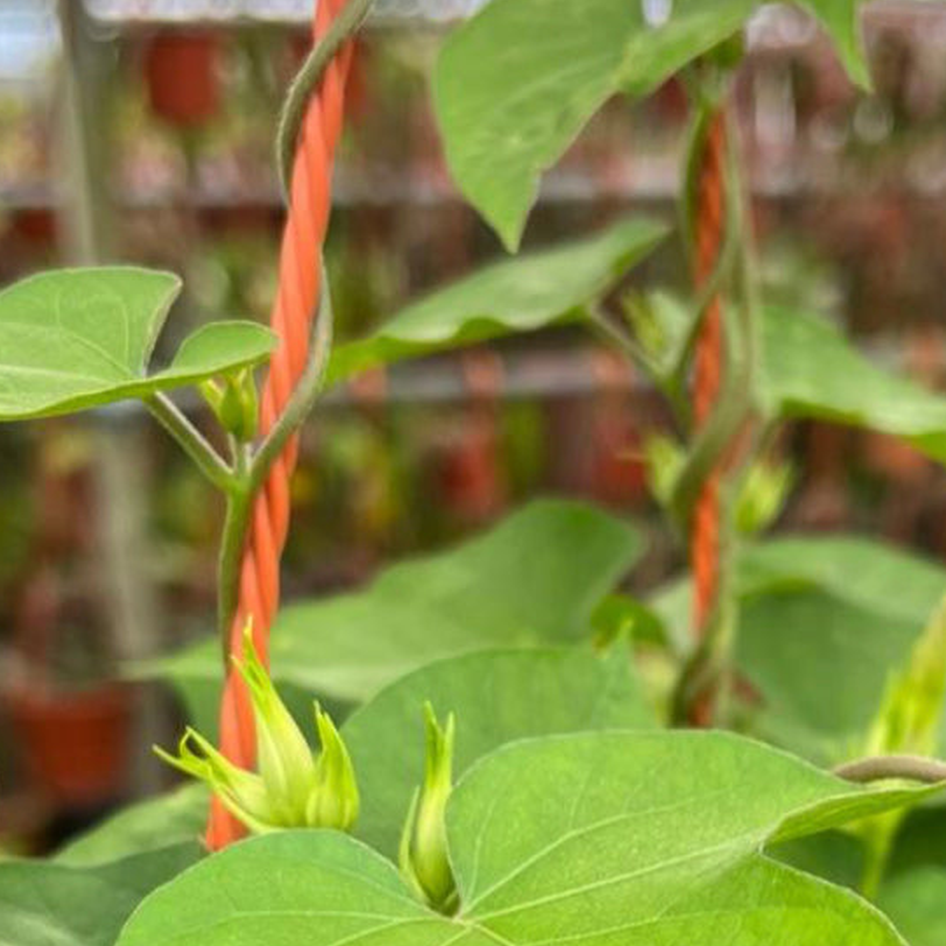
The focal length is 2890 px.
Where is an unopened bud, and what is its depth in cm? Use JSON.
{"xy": [430, 818], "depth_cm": 30.9}
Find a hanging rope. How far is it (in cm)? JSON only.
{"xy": [713, 310], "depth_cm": 41.6}
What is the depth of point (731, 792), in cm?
28.9
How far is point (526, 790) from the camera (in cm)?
29.5
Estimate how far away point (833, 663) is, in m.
0.491
